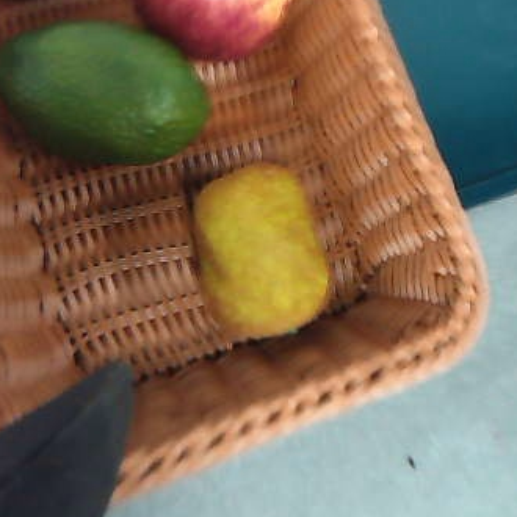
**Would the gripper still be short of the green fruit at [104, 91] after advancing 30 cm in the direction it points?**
No

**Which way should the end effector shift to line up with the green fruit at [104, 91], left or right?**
For the green fruit at [104, 91], it's left.

